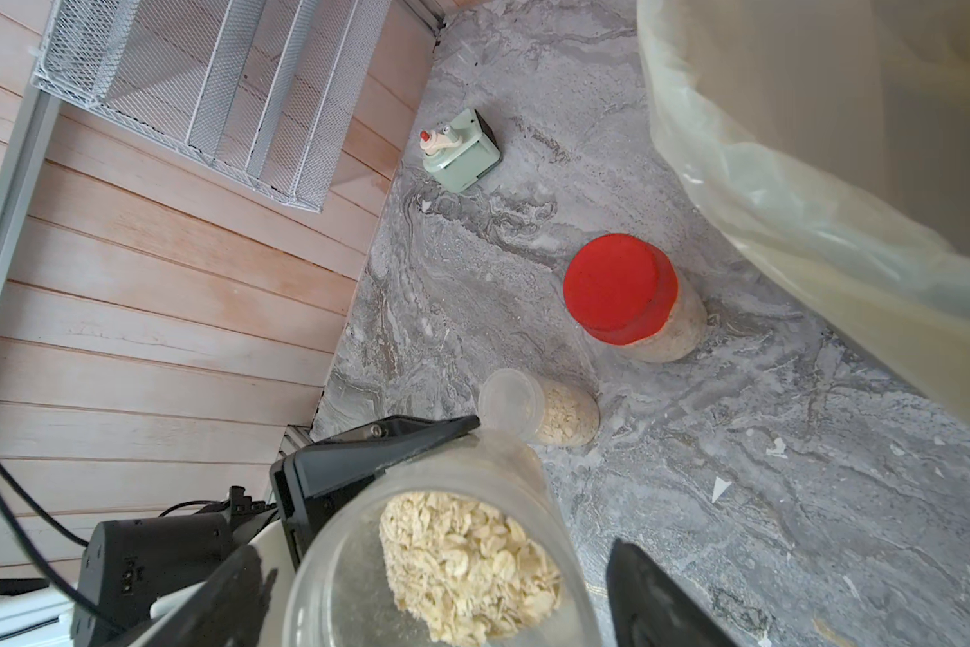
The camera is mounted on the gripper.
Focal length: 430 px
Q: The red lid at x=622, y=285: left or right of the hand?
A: From what I can see, right.
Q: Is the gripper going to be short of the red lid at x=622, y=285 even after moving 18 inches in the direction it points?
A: nope
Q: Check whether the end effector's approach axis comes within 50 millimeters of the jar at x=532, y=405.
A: nope
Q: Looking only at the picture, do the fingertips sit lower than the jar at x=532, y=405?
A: Yep.
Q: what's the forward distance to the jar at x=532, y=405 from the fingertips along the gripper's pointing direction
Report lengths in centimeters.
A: About 20.6 centimeters, forward only.
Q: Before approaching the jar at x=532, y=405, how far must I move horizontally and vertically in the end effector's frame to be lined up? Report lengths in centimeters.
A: Move 6.7 centimeters to the right and 11.0 centimeters down.
